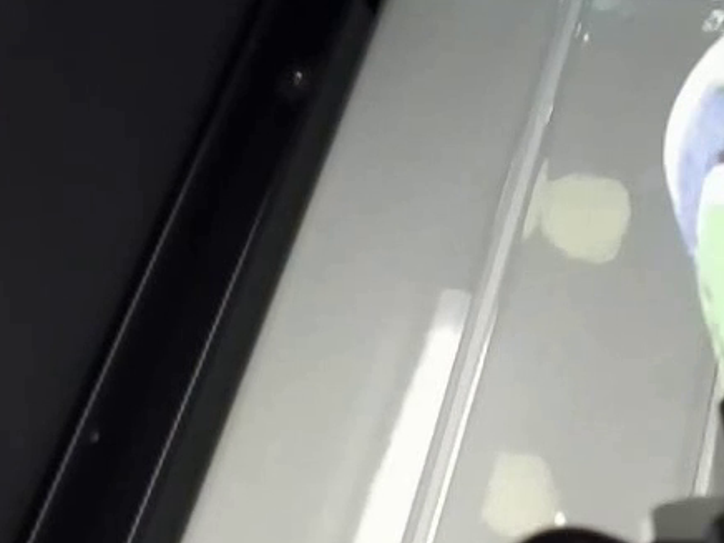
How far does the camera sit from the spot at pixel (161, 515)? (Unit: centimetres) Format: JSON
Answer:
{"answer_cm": 50.4}
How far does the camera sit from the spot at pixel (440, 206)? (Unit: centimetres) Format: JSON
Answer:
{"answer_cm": 56.2}
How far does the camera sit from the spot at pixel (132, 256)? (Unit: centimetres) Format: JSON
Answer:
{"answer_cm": 52.8}
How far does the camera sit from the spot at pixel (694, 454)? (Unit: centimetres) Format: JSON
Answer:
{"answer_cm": 46.4}
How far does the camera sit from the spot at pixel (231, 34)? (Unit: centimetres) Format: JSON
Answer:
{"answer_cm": 58.2}
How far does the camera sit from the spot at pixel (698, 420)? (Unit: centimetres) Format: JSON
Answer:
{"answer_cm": 47.0}
